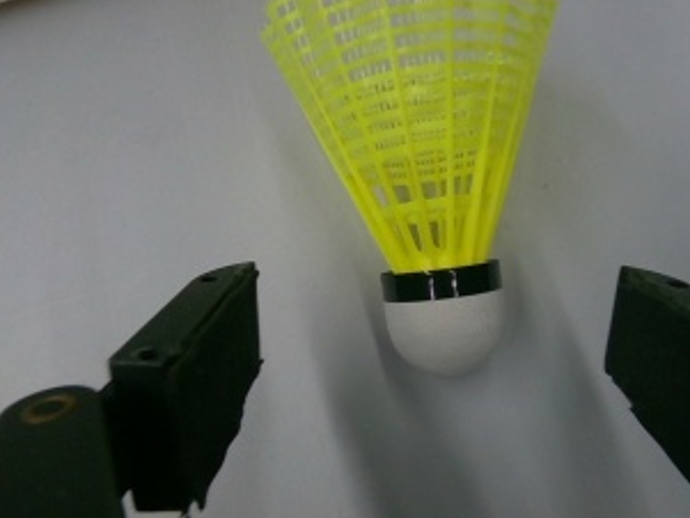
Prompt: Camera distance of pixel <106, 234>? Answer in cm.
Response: around 14.6 centimetres

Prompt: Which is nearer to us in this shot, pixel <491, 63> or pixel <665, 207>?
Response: pixel <491, 63>

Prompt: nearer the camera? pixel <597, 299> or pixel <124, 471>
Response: pixel <124, 471>

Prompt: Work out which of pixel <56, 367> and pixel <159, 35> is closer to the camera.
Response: pixel <56, 367>

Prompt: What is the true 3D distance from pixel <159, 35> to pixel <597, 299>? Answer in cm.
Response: around 15.2 centimetres

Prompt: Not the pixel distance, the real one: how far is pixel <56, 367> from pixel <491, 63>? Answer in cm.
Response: around 12.9 centimetres

